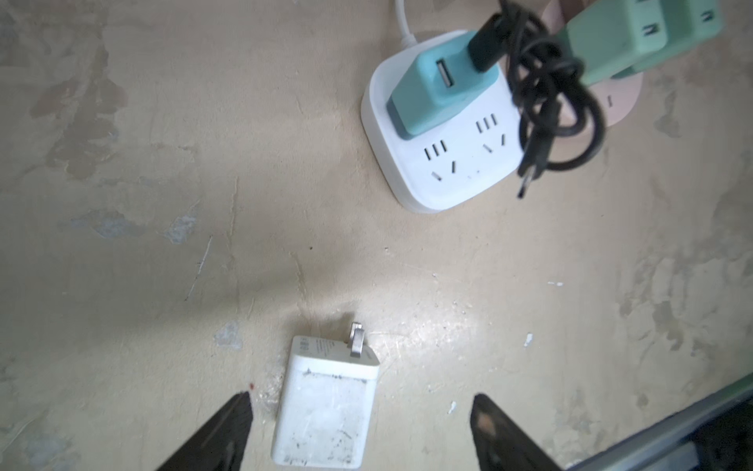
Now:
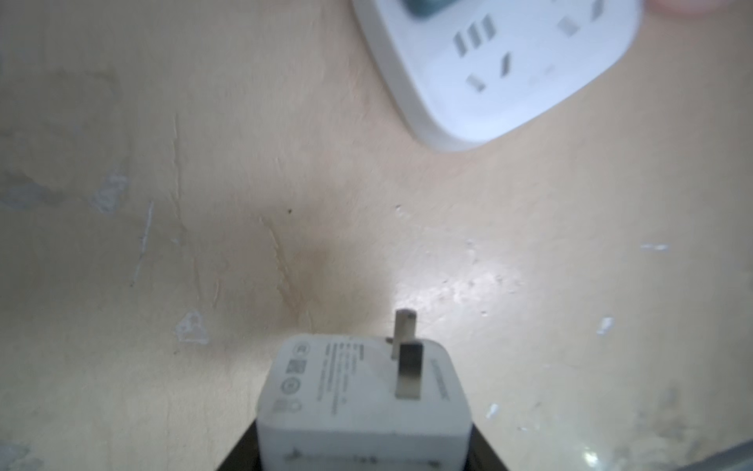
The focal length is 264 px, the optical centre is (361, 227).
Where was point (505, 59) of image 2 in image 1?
[452, 164]
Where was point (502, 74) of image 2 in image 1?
[452, 172]
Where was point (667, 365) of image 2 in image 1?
[572, 371]
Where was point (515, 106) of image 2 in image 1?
[459, 190]
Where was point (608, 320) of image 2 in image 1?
[530, 336]
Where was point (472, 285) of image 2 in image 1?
[436, 307]
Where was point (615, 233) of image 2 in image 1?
[530, 273]
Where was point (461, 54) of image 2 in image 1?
[428, 159]
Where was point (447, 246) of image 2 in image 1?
[419, 278]
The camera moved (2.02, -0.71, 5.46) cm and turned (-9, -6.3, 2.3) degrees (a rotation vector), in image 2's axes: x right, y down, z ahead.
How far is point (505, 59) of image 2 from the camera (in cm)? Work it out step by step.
Same point in image 1: (452, 164)
Lens distortion: small, but non-square pixels can throw off triangulation
Estimated depth ≈ 10.0 cm
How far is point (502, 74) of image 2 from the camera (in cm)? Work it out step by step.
Same point in image 1: (452, 172)
Lens distortion: small, but non-square pixels can throw off triangulation
Estimated depth ≈ 10.1 cm
